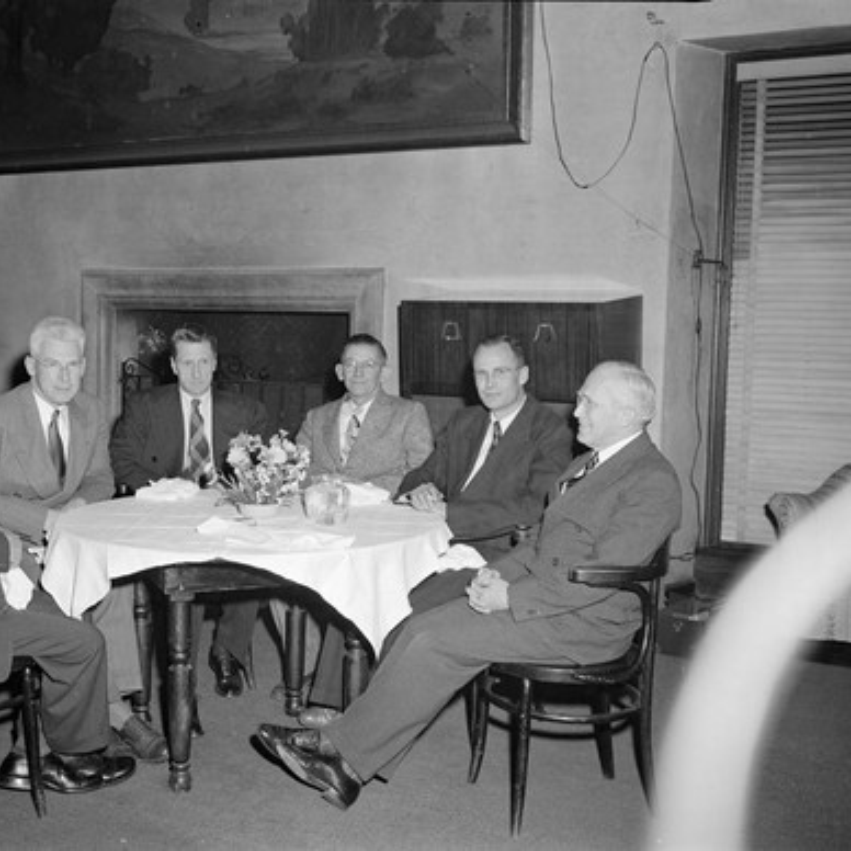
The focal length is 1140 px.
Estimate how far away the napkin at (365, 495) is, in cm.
395.5
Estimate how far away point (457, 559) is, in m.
3.576
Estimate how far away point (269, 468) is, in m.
3.693
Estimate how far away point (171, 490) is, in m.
3.980
